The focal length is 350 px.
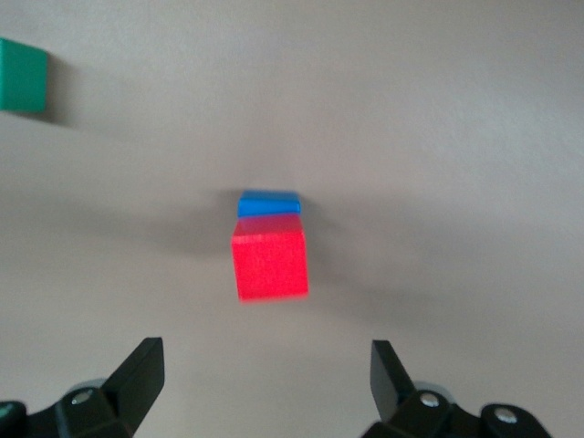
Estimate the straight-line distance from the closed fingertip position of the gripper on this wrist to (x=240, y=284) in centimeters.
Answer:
7.8

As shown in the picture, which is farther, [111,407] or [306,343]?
[306,343]

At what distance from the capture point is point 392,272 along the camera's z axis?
0.35 meters

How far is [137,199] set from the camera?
316 mm

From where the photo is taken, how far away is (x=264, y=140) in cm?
30.9

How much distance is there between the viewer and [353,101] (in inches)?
11.96

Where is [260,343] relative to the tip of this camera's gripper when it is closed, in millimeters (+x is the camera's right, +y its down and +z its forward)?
(-24, 66, 198)

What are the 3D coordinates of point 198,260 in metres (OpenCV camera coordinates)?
(-0.091, 0.038, 0.334)

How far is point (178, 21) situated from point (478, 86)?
259 millimetres

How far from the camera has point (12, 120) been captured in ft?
0.96

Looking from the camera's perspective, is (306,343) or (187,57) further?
(306,343)

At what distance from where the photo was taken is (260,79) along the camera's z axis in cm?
29.6

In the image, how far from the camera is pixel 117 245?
0.33 meters

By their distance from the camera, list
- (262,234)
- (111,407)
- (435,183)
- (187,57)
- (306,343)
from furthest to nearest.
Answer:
(306,343) > (435,183) > (187,57) > (262,234) > (111,407)

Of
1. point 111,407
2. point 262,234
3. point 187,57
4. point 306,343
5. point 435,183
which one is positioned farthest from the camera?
point 306,343

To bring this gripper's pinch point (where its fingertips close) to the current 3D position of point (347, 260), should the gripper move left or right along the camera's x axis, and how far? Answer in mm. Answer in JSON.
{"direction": "right", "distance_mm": 62}

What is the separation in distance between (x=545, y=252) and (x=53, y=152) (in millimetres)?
470

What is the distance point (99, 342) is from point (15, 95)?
0.24 metres

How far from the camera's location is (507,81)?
30.6 cm

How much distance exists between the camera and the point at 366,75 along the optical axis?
0.30m

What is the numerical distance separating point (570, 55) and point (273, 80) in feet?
0.84

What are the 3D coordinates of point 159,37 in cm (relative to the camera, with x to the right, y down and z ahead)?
(-10.9, -14.8, 28.4)

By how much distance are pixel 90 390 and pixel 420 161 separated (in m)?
0.29

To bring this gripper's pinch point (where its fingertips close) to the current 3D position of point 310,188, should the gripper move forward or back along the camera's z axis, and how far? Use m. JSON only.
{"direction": "forward", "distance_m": 0.158}

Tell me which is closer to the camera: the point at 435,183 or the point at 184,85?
the point at 184,85

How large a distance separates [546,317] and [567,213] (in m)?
0.11

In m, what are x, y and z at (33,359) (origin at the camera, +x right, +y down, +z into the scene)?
(-0.265, 0.141, 0.354)
